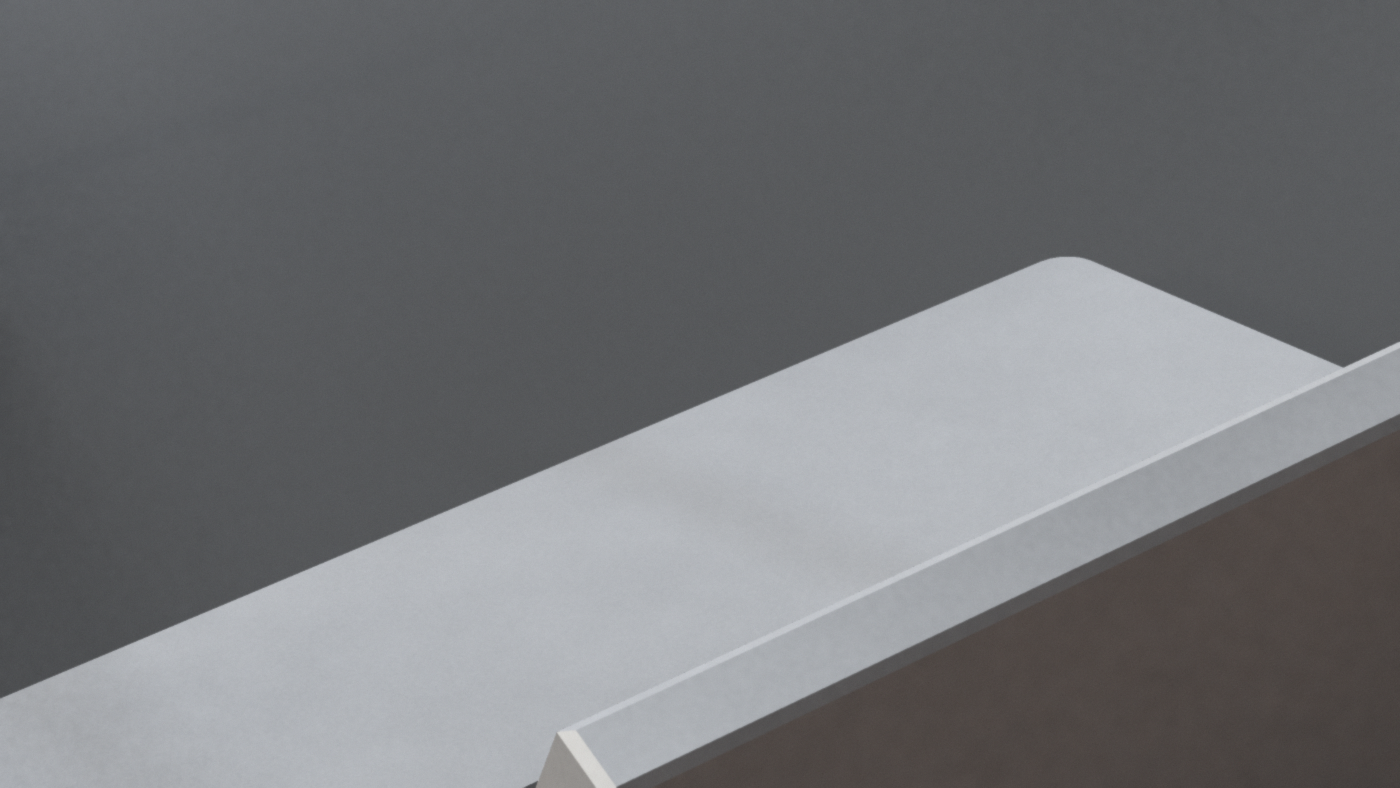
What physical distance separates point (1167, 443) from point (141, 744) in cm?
20.2

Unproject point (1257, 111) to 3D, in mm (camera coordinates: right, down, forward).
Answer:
(130, -66, 891)

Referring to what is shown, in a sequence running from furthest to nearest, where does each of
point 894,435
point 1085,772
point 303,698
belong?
point 894,435, point 303,698, point 1085,772

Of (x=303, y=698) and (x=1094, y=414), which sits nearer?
(x=303, y=698)

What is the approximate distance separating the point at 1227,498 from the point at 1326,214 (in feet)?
1.66

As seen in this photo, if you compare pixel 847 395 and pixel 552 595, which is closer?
pixel 552 595

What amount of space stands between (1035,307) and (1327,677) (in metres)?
0.38

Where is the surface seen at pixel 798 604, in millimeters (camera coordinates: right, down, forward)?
(18, 38, 681)

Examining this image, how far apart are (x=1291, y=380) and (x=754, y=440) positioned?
0.345ft

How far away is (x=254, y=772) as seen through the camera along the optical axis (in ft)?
2.12

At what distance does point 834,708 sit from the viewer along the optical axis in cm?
32.1

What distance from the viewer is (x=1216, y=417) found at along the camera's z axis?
73.0cm

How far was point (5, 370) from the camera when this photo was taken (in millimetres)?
828

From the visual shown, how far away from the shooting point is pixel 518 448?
2.533 feet

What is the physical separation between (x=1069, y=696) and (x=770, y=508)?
14.10 inches

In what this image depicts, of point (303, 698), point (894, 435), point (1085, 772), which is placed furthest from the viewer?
point (894, 435)

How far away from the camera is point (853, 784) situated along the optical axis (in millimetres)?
339

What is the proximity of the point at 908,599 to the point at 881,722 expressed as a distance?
0.01 m

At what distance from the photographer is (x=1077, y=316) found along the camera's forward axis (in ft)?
2.54

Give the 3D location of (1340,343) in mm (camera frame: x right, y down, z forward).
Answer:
(131, -10, 780)

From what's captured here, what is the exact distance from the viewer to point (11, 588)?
739mm

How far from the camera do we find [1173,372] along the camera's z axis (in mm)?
749
